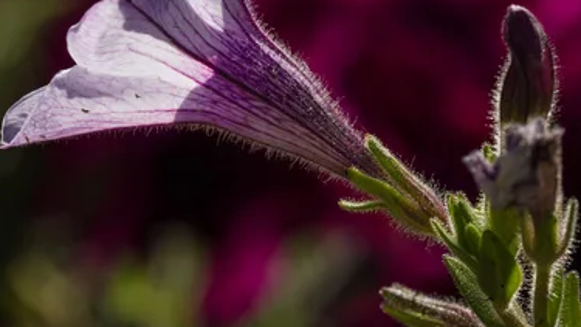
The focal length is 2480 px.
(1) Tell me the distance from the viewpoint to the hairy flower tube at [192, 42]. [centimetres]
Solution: 36.5 centimeters
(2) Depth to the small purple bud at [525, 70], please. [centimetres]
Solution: 33.0 centimeters
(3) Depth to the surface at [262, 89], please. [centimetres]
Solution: 36.9 centimeters
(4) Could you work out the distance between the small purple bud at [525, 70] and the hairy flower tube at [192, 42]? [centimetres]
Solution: 5.7 centimeters
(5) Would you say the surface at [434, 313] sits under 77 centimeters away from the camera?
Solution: yes
